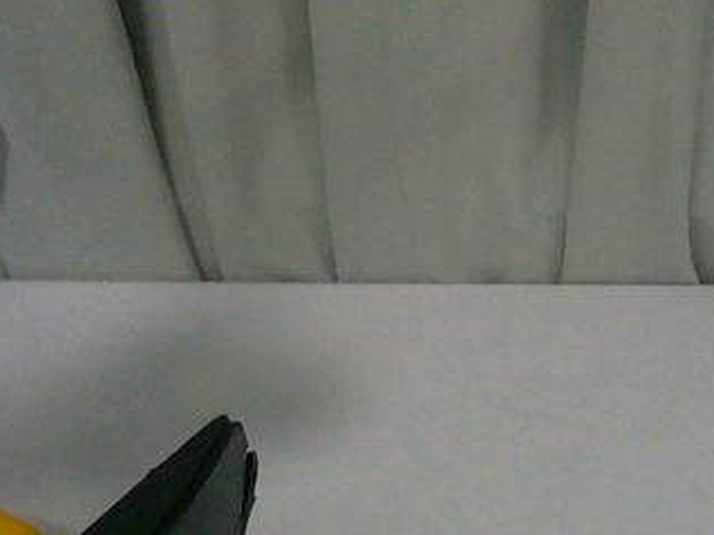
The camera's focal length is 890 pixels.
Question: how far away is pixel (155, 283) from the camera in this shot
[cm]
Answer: About 63.1 centimeters

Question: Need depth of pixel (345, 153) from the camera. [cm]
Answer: About 52.8 centimeters

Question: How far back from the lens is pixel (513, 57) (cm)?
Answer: About 47.6 centimeters

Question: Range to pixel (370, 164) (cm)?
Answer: About 53.3 centimeters

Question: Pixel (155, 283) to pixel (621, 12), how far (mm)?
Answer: About 358 millimeters

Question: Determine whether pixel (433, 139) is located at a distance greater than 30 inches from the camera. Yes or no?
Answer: No

